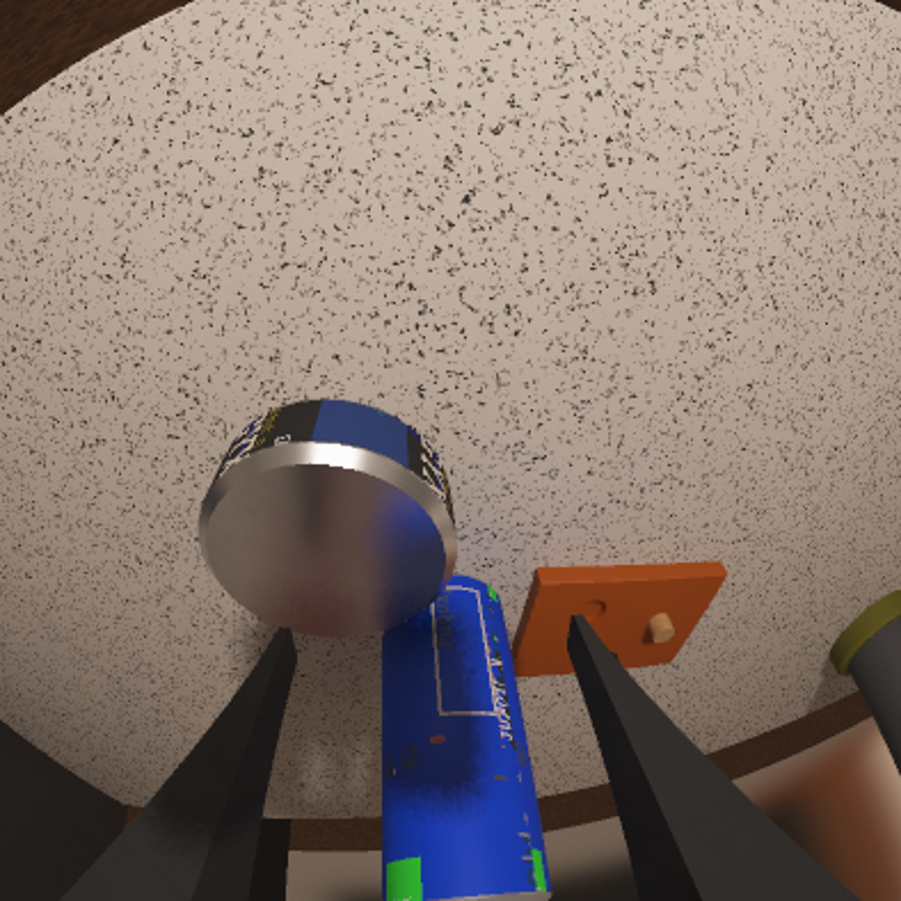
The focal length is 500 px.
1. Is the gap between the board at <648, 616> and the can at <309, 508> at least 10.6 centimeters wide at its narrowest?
No.
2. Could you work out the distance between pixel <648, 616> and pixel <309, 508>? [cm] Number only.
17.4
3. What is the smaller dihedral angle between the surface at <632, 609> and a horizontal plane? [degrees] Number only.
0
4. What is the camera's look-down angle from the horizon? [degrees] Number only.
57
